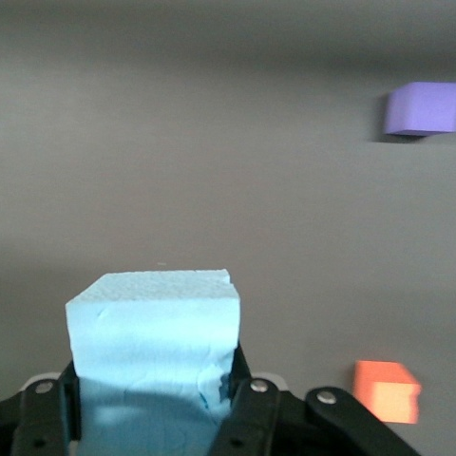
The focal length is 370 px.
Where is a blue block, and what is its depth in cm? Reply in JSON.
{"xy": [155, 351], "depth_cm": 11.9}
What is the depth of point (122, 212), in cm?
59.6
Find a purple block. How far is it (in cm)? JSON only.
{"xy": [424, 107], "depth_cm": 46.8}
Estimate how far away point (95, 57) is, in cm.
56.3
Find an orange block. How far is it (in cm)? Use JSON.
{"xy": [386, 389], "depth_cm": 53.2}
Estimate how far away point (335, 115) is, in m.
0.536
